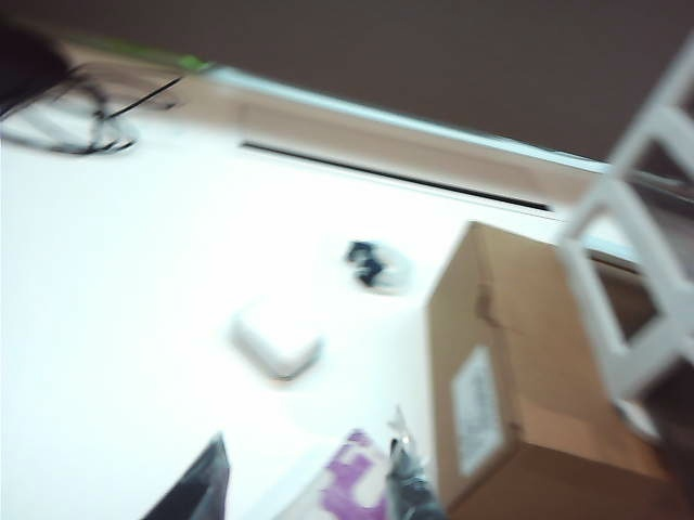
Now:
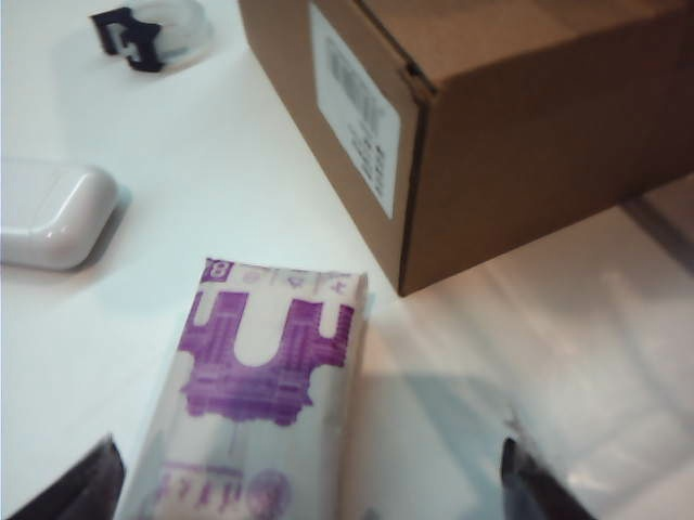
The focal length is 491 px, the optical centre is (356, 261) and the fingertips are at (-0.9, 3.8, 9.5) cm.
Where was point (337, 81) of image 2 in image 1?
[473, 388]
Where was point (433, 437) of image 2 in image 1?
out of view
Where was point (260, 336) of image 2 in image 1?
[371, 492]
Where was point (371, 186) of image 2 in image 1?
[462, 450]
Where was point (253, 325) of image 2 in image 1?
[370, 483]
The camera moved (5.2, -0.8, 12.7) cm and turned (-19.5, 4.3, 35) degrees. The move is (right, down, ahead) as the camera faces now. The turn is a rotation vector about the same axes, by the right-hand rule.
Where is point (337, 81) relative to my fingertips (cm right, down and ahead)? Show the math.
Match in image 1: (473, 388)
Lens distortion: small
With the camera's turn undone = (473, 388) rotated by (19.5, -4.3, -35) degrees = (437, 151)
Parallax in x = 437 - 337 = 100 px
Pixels from centre = 437 - 356 = 81 px
Depth = (focal length * move right - pixels from centre * move ahead) / parallax = (491 * 5.2 - 81 * 12.7) / 100 = (2553.2 - 1028.7) / 100 = 1524.5 / 100 = 15.2 cm
Right of the camera = (x - centre x) * depth / focal length = (337 - 356) * 15.2 / 491 = -0.6 cm
Down from the camera = (y - centre y) * depth / focal length = (81 - 261) * 15.2 / 491 = -5.6 cm
From the fingertips = (right, down, depth) - fingertips = (-0.6, -5.6, 15.2) - (-0.9, 3.8, 9.5) = (0.3, -9.4, 5.7) cm
Is that point where the fingertips would close? no
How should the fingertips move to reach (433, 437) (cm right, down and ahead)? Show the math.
Match in image 1: out of view, so can't triangulate
Estimated depth: about 14.8 cm
Right of the camera = (x - centre x) * depth / focal length = (433 - 356) * 14.8 / 491 = 2.3 cm
Down from the camera = (y - centre y) * depth / focal length = (437 - 261) * 14.8 / 491 = 5.3 cm
From the fingertips = (right, down, depth) - fingertips = (2.3, 5.3, 14.8) - (-0.9, 3.8, 9.5) = (3.2, 1.5, 5.3) cm
Is that point where the fingertips would close? no
